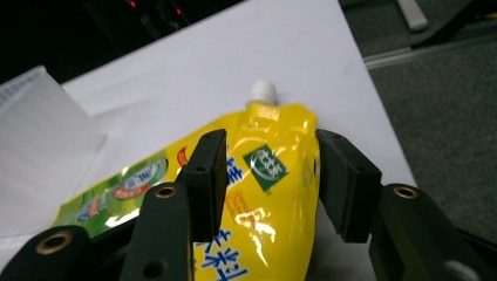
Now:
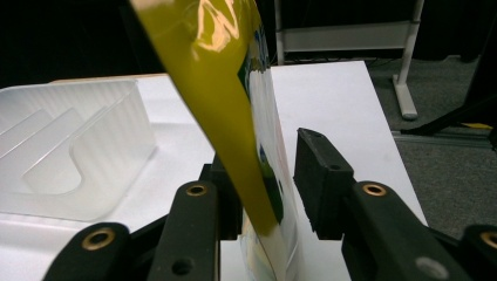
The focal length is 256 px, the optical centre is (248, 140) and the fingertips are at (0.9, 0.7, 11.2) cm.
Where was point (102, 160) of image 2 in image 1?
[21, 168]
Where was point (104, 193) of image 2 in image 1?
[40, 200]
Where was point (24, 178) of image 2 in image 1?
out of view
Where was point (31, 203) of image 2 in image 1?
out of view
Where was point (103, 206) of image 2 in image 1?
[41, 214]
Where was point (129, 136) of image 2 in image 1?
[56, 133]
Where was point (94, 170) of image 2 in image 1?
[11, 180]
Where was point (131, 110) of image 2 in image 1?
[50, 107]
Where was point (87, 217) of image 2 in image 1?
[27, 229]
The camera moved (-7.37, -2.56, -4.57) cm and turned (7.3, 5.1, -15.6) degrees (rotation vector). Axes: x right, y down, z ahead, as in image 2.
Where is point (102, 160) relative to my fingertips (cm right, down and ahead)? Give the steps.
Same point in image 1: (21, 168)
Lens distortion: small
Without the rotation = (21, 168) rotated by (-7.3, -5.1, 15.6) degrees = (-29, 133)
Shift in x = -29 - 102 = -131 px
Pixels from centre = -29 - 248 = -277 px
Depth = (focal length * move right - pixels from centre * move ahead) / shift = (256 * (-7.37) - (-277) * (-4.57)) / (-131) = (-1886.72 - 1265.89) / (-131) = -3152.61 / (-131) = 24.1 cm
Right of the camera = (x - centre x) * depth / focal length = (102 - 248) * 24.1 / 256 = -13.7 cm
Down from the camera = (y - centre y) * depth / focal length = (160 - 140) * 24.1 / 256 = 1.9 cm
Offset = (right, down, depth) - fingertips = (-13.7, 1.9, 24.1) - (0.9, 0.7, 11.2) = (-14.6, 1.2, 12.9) cm
If I closed now, would that point be between the fingertips? no
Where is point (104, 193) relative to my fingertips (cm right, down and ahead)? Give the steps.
Same point in image 1: (40, 200)
Lens distortion: small
Without the rotation = (40, 200) rotated by (-7.3, -5.1, 15.6) degrees = (-21, 173)
Shift in x = -21 - 104 = -125 px
Pixels from centre = -21 - 248 = -269 px
Depth = (focal length * move right - pixels from centre * move ahead) / shift = (256 * (-7.37) - (-269) * (-4.57)) / (-125) = (-1886.72 - 1229.33) / (-125) = -3116.05 / (-125) = 24.9 cm
Right of the camera = (x - centre x) * depth / focal length = (104 - 248) * 24.9 / 256 = -14.0 cm
Down from the camera = (y - centre y) * depth / focal length = (193 - 140) * 24.9 / 256 = 5.2 cm
Offset = (right, down, depth) - fingertips = (-14.0, 5.2, 24.9) - (0.9, 0.7, 11.2) = (-14.9, 4.5, 13.7) cm
If I closed now, would that point be between the fingertips? no
